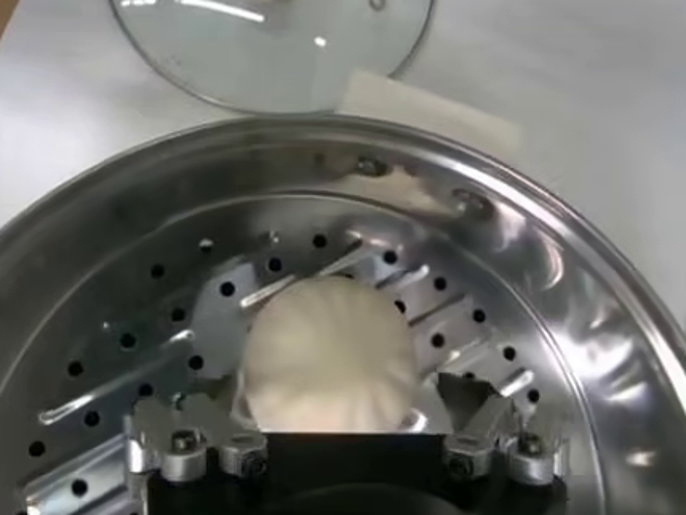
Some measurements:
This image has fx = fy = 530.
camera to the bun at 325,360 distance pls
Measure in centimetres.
23.2 centimetres
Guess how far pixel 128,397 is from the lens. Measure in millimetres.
231 millimetres
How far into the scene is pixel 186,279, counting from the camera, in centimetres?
23.8 centimetres
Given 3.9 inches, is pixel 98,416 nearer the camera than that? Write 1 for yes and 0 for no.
0
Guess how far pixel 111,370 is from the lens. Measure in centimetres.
22.6 centimetres
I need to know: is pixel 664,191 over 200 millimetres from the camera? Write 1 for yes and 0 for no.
1
